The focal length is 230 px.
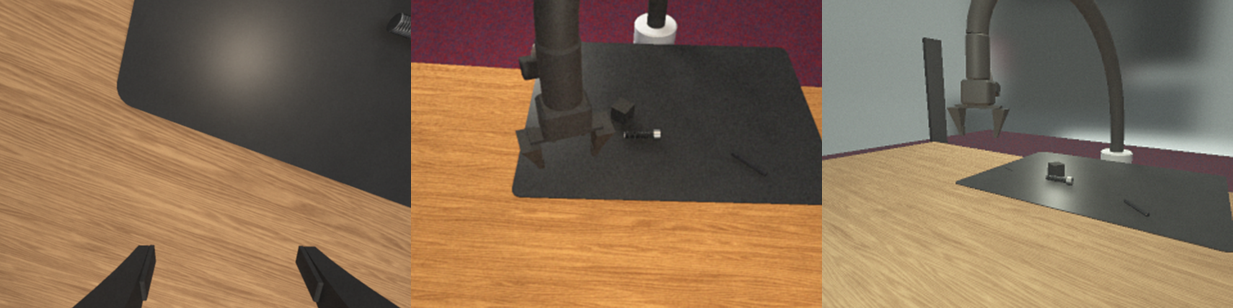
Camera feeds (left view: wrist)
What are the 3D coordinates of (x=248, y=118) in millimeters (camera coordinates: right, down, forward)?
(35, -29, 189)

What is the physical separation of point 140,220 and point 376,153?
23.0cm

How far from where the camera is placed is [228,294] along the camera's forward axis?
0.896ft

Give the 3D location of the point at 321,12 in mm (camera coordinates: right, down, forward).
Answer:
(81, -99, 160)

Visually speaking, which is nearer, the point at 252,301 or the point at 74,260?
the point at 74,260

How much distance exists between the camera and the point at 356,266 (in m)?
0.25

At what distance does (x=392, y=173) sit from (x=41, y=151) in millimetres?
319

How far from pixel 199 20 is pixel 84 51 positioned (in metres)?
0.09

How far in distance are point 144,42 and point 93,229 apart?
0.629ft

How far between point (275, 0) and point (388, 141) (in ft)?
0.49

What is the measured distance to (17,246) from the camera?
9.81 inches

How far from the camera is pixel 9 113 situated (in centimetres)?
19.2

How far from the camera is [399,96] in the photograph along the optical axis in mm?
182

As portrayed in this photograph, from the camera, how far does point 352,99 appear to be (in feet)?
0.60

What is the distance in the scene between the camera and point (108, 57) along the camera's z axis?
0.574ft

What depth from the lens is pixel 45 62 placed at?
17.7cm

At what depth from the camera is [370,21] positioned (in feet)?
0.53

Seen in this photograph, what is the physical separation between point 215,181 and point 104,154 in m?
0.11

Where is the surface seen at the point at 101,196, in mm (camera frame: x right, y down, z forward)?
(-104, 42, 223)
